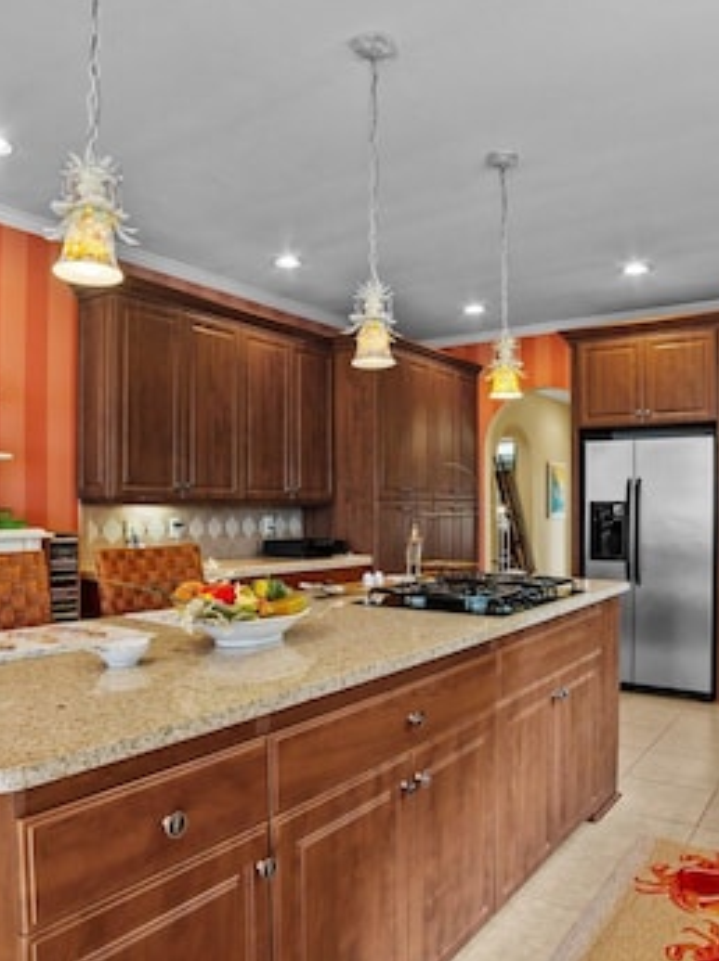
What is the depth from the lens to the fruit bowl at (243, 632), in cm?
174.6
